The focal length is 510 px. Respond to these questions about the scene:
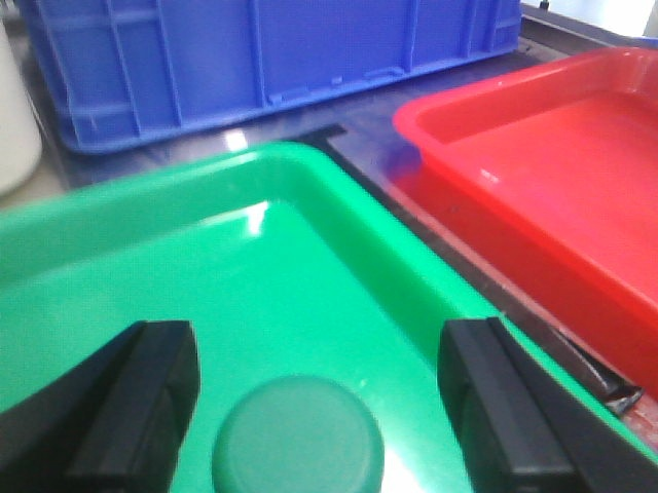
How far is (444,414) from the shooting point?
0.646ft

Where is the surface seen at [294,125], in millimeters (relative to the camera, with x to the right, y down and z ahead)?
(-16, -76, 388)

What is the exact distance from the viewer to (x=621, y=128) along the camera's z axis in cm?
37.2

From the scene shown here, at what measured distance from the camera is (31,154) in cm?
32.7

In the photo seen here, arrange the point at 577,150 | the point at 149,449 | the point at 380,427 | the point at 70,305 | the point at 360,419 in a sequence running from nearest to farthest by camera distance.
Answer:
the point at 149,449
the point at 360,419
the point at 380,427
the point at 70,305
the point at 577,150

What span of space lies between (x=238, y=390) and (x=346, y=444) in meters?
0.106

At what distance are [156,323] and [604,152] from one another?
33.8 centimetres

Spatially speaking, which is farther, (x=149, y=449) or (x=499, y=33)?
(x=499, y=33)

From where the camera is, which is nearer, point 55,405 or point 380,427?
point 55,405

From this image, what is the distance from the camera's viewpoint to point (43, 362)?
0.727ft

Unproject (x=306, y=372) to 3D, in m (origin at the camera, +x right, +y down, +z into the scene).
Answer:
(-0.004, 0.062, 0.214)

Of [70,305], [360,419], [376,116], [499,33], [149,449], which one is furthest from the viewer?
[499,33]

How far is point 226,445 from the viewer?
11.2 centimetres

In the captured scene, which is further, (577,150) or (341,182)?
(577,150)

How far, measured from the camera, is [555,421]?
0.078 metres

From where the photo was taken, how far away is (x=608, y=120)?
0.381m

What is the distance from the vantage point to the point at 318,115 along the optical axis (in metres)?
0.400

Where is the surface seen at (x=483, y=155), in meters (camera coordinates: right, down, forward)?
(0.114, -0.047, 0.346)

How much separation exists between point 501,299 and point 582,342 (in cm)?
3.8

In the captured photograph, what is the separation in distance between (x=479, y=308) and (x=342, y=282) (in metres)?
0.073

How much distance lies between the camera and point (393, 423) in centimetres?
19.5

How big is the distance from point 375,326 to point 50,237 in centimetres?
16.7
